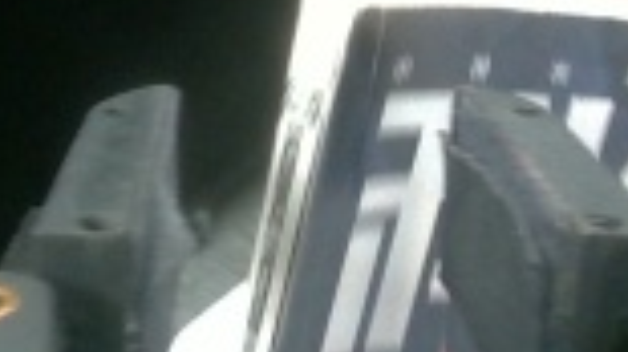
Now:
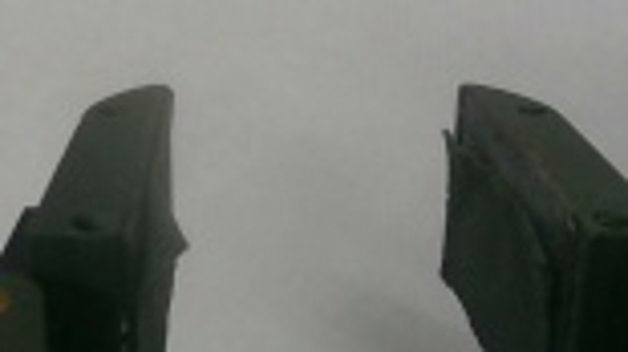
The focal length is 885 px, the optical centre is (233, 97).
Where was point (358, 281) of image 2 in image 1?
out of view
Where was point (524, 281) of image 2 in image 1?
on the gripper
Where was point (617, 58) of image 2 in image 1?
out of view
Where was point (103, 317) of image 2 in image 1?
on the gripper
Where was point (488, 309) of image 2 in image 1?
on the gripper
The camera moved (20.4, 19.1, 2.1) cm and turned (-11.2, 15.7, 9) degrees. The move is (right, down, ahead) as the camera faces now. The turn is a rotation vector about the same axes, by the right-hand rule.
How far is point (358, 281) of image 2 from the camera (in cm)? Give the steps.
Same point in image 1: out of view, so can't triangulate
Estimated depth ≈ 14.0 cm
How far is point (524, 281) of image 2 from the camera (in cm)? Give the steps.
Same point in image 1: it moves with the camera, so can't triangulate
Estimated depth ≈ 8.1 cm
